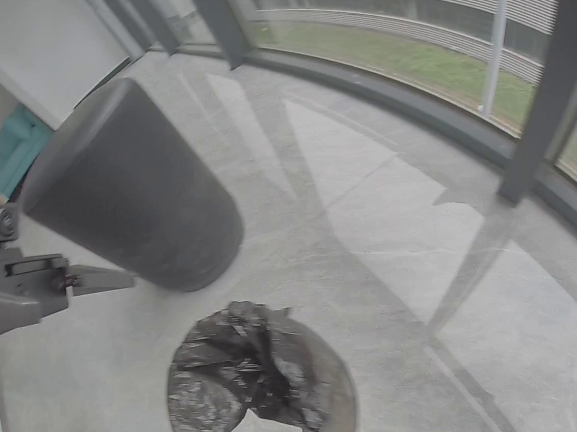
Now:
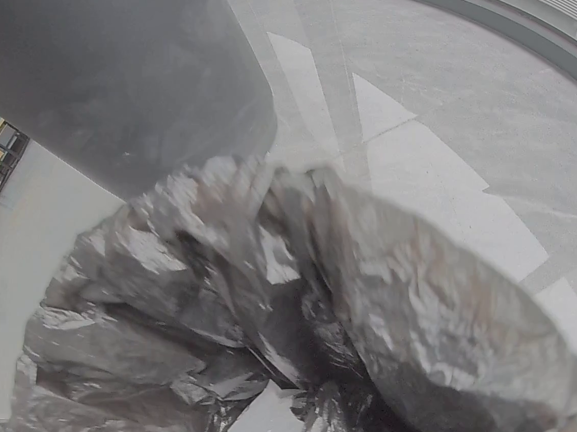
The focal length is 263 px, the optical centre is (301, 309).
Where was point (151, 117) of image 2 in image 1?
[179, 246]
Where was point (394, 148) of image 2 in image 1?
[313, 235]
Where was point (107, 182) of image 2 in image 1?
[149, 278]
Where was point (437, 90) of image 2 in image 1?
[339, 184]
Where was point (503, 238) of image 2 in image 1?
[375, 279]
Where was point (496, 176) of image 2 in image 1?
[372, 242]
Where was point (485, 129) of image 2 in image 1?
[367, 209]
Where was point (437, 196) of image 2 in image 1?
[338, 262]
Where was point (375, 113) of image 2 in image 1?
[301, 210]
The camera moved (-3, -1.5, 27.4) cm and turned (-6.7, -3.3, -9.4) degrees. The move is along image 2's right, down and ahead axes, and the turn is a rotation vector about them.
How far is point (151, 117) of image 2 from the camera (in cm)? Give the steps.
Match in image 1: (179, 246)
Lens distortion: too large to triangulate
Depth by eye ≈ 22.3 cm
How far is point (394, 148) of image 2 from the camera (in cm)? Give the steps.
Match in image 1: (313, 235)
Lens distortion: too large to triangulate
Depth by eye ≈ 32.0 cm
